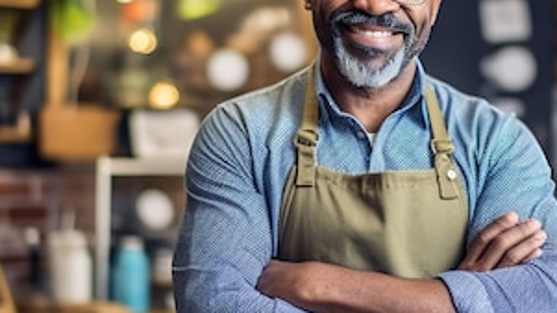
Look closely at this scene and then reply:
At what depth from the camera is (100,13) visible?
5.33 m

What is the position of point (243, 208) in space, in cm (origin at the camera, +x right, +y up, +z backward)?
(-7, -10, -226)

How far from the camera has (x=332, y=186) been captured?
7.56 feet

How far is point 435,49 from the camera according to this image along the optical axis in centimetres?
630

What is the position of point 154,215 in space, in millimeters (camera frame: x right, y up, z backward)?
(-529, -253, -5125)

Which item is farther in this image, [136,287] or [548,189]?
[136,287]

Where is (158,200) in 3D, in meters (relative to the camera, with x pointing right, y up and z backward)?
(-0.51, -0.19, -5.13)

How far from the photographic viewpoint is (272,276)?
2.23 meters

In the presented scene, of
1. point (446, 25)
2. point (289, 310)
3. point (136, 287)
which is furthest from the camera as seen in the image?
point (446, 25)

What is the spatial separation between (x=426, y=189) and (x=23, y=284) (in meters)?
3.12

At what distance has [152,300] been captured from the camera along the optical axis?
5.13m

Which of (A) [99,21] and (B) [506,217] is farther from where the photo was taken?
(A) [99,21]

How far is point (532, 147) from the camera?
94.3 inches

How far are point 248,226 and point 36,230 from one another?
3015 millimetres

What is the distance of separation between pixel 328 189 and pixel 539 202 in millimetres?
430

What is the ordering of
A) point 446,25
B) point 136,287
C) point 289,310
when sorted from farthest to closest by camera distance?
point 446,25, point 136,287, point 289,310

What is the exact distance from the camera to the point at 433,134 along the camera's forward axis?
2.36 metres

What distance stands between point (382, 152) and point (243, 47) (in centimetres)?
333

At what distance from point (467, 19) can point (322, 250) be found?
4.38 meters

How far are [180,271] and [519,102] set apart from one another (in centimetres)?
470

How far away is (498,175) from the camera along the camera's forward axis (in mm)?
2350

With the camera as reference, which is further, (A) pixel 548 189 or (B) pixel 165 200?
(B) pixel 165 200

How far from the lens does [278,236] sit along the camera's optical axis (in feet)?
7.62
